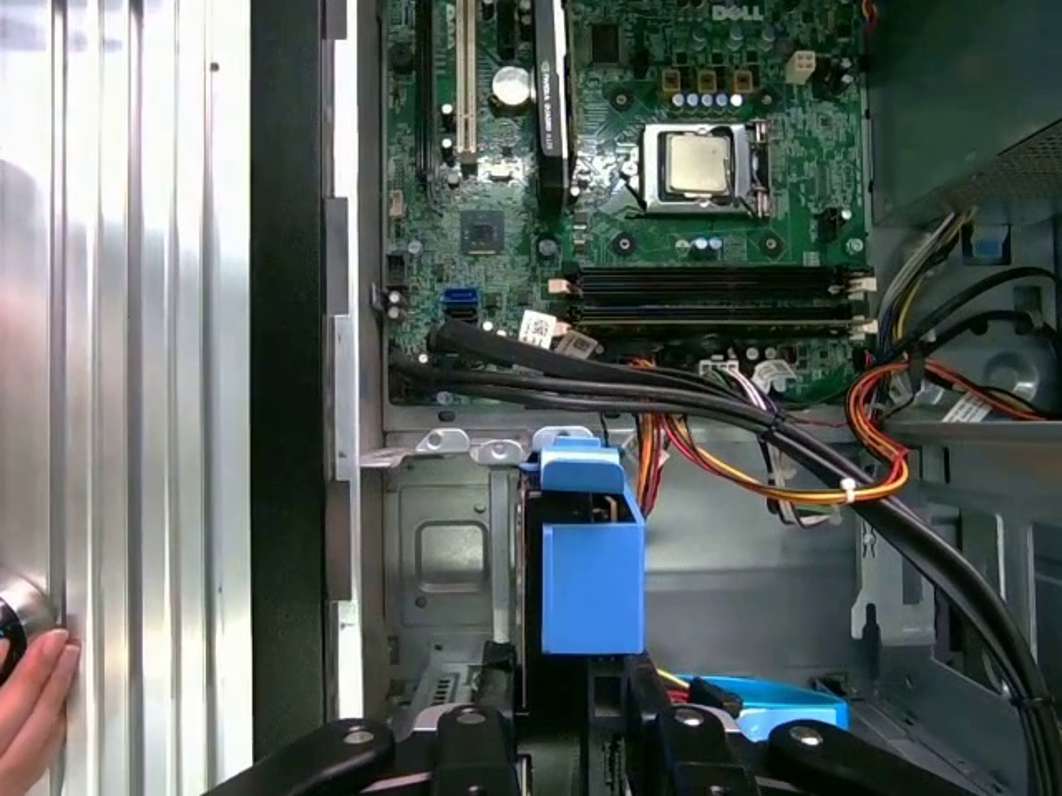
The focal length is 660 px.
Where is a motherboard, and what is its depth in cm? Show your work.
Position in the image: (624, 178)
Edges: (385, 200), (863, 200)
Apparent span = 863 − 385 = 478 px
Actual span ≈ 24.2 cm
Distance = focal length × actual span / apparent span = 660 × 24.2 / 478 = 33.4 cm
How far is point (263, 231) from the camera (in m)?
0.169
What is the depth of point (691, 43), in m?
0.333
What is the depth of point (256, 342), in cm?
16.8
